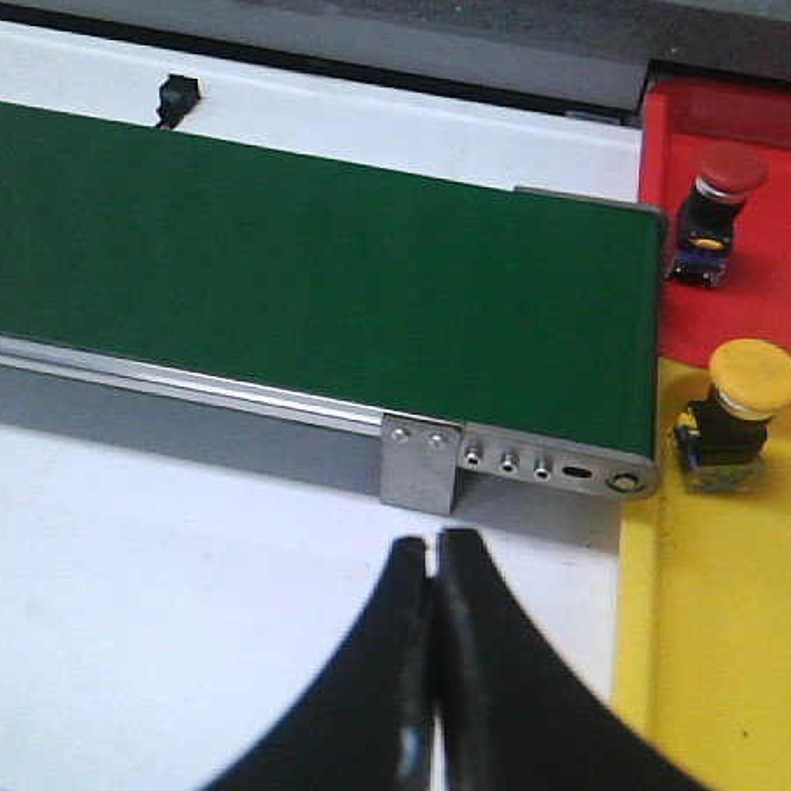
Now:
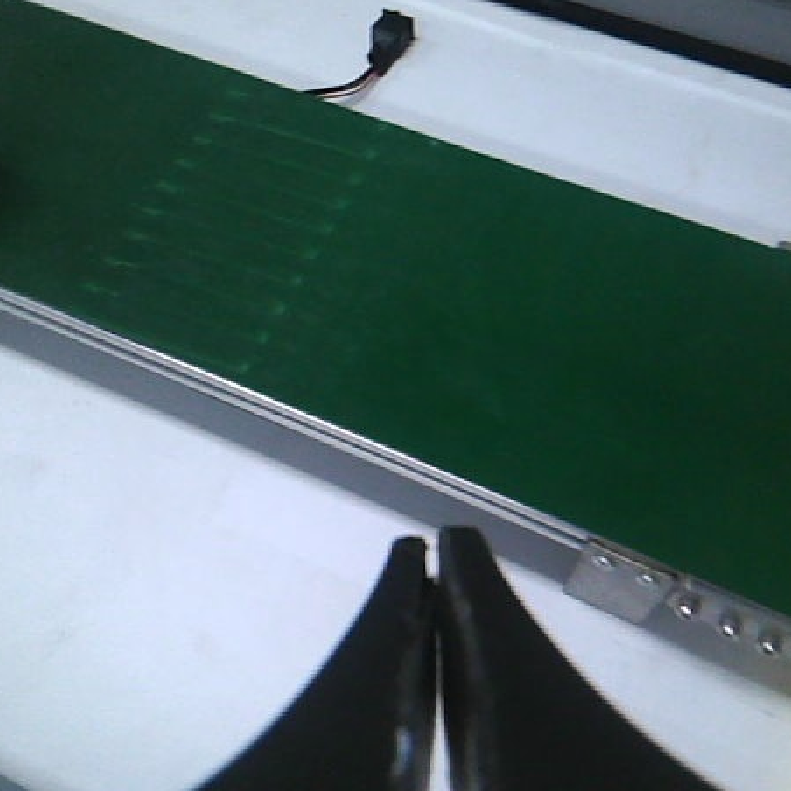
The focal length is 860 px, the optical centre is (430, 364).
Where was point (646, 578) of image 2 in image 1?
[436, 439]
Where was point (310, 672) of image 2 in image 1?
[147, 610]
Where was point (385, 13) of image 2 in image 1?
[171, 77]
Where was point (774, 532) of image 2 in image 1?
[535, 384]
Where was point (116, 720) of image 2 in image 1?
out of view
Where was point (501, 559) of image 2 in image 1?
[322, 486]
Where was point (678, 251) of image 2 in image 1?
[433, 199]
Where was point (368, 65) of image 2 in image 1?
[159, 119]
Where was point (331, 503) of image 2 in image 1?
[156, 465]
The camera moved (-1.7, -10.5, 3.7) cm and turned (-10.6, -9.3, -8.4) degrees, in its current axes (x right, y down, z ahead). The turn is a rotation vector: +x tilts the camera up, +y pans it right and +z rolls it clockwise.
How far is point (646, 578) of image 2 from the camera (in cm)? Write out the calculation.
In image 1: (436, 439)
Lens distortion: small
With the camera's turn undone = (436, 439) rotated by (10.6, 9.3, 8.4) degrees = (577, 290)
Disparity in y = 290 - 578 = -288 px
Pixels from centre = 290 - 364 = -74 px
Depth = (focal length * move down - pixels from centre * move ahead) / disparity = (860 * (-10.5) - (-74) * 3.7) / (-288) = (-9030 - (-273.8)) / (-288) = -8756.2 / (-288) = 30.4 cm
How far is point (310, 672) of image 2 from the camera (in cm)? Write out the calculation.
In image 1: (147, 610)
Lens distortion: small
With the camera's turn undone = (147, 610) rotated by (10.6, 9.3, 8.4) degrees = (282, 408)
Disparity in y = 408 - 672 = -264 px
Pixels from centre = 408 - 364 = 44 px
Depth = (focal length * move down - pixels from centre * move ahead) / disparity = (860 * (-10.5) - 44 * 3.7) / (-264) = (-9030 - 162.8) / (-264) = -9192.8 / (-264) = 34.8 cm
